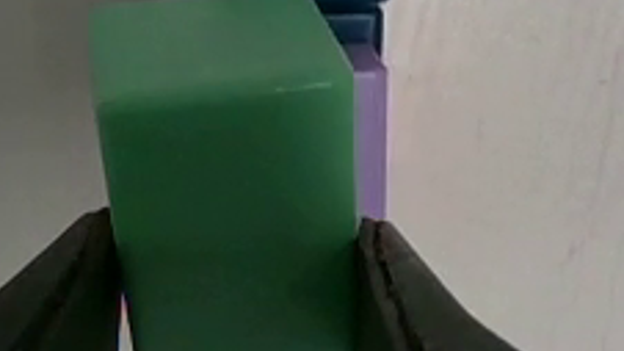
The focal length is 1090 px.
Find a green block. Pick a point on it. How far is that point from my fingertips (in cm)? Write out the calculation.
Where the fingertips would meet: pixel (241, 245), depth ≈ 14.9 cm
Green block: pixel (222, 87), depth ≈ 12.3 cm
Ahead = object depth - fingertip depth = 12.3 - 14.9 = -2.6 cm
Right of the fingertips ≈ -0.1 cm
Down from the fingertips ≈ -2.1 cm
Total distance = sqrt(ahead^2 + right^2 + down^2) = sqrt((-2.6)^2 + (-0.1)^2 + (-2.1)^2) = 3.3 cm
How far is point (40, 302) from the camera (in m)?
0.109
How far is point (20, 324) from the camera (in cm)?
10.3
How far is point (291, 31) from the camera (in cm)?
13.3
